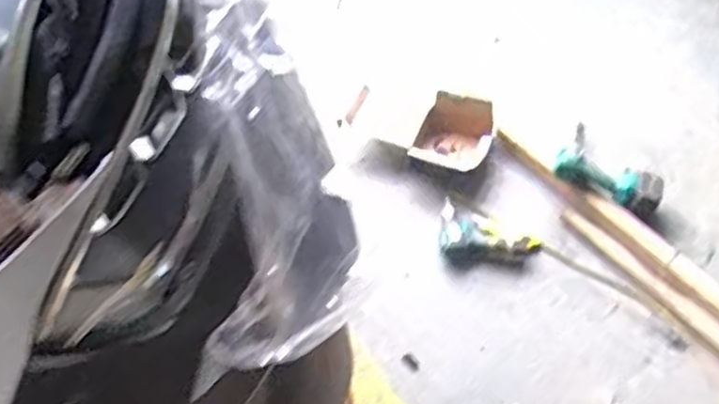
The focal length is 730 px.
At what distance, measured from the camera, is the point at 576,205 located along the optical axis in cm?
177.9

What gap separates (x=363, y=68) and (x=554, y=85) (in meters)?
0.541

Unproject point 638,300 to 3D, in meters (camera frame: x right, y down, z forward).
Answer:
(0.600, 0.215, 1.594)

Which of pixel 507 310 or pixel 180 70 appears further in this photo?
pixel 507 310

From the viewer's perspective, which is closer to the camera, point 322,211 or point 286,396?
point 322,211

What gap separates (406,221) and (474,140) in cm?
26.1

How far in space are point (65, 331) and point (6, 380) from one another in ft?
0.255

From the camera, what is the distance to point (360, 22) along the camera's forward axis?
6.943 ft

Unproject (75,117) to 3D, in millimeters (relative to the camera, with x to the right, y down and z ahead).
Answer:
(-232, -67, 600)

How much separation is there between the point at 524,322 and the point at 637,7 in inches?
48.24

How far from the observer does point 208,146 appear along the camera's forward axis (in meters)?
0.681

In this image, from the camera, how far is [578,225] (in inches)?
66.91

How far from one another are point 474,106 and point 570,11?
0.660 meters

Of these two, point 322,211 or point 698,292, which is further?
point 698,292

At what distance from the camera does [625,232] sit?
1667mm

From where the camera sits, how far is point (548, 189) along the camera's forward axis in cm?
178.9

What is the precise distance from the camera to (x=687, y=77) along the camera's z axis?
2108 mm

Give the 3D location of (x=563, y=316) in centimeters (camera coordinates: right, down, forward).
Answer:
(43.9, 25.0, 158.9)

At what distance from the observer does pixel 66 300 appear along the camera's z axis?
21.86 inches

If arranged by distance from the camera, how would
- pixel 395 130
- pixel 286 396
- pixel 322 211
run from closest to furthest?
pixel 322 211
pixel 286 396
pixel 395 130

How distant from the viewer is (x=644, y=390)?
1.485 metres

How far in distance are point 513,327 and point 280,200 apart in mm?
1014

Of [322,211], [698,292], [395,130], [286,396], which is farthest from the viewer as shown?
[395,130]
